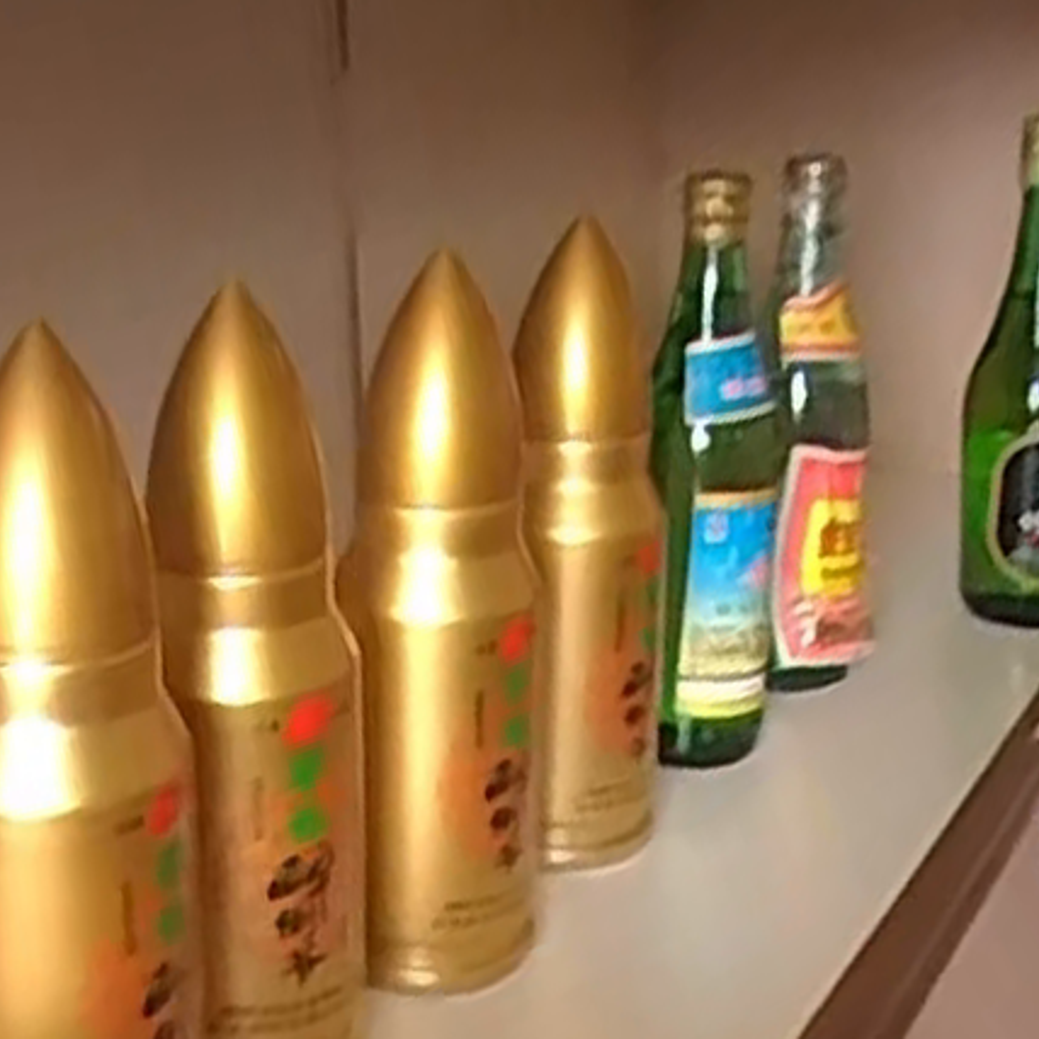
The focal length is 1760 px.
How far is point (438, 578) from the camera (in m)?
0.564
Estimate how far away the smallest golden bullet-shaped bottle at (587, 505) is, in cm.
68.3
